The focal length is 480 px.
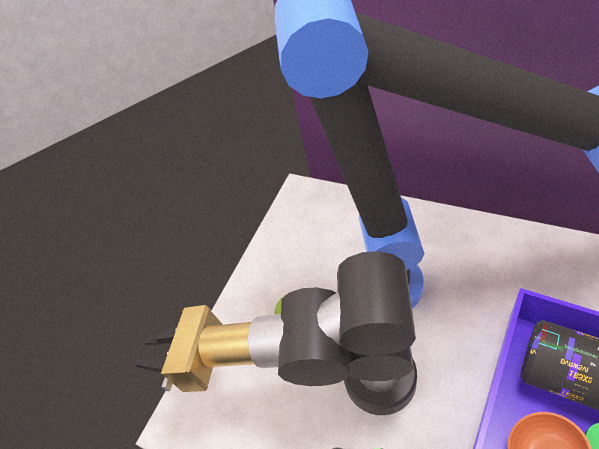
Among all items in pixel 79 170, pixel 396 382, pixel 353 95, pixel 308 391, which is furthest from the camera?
pixel 79 170

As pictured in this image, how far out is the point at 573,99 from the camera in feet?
1.627

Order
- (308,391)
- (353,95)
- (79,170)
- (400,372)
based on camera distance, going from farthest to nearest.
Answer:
(79,170) > (308,391) > (400,372) > (353,95)

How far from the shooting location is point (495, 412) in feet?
2.166

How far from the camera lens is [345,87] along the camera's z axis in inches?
17.38

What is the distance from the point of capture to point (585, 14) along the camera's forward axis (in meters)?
0.649

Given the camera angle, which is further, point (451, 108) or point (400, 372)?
point (400, 372)

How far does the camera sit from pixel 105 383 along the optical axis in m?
1.828

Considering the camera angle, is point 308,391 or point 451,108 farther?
point 308,391

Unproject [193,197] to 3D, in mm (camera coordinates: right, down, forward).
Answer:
(-519, -134, 2369)

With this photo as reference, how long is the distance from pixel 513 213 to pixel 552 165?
6.12 inches

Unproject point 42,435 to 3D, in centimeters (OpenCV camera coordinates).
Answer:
(-92.8, 76.0, 174.3)

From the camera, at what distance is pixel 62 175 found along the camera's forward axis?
2639mm

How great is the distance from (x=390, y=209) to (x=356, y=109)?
16.8 cm

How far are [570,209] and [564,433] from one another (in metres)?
0.462

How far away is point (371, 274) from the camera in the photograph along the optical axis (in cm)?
51.7

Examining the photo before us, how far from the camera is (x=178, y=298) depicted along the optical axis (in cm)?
201.4

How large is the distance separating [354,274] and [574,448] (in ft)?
1.202

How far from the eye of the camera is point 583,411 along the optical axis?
2.110 ft

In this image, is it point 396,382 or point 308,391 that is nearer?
point 396,382

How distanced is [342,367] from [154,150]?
2344 mm

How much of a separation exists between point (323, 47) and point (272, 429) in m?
0.535

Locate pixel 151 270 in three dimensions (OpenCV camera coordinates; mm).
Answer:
(-651, 203, 2128)
